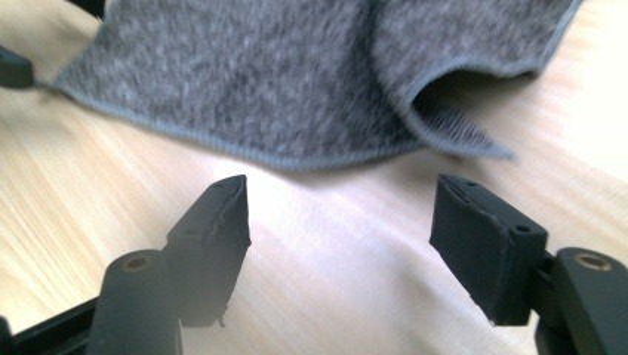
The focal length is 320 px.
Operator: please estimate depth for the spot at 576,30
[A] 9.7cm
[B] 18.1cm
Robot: [B] 18.1cm
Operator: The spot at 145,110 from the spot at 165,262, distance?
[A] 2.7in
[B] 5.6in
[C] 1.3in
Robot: [B] 5.6in
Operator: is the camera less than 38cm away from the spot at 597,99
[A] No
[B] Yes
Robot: [B] Yes
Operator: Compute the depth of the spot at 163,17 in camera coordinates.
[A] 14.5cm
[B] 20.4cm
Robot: [B] 20.4cm
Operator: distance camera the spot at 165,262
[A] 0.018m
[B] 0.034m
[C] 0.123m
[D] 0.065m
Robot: [D] 0.065m
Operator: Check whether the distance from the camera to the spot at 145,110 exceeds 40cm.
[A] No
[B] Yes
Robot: [A] No
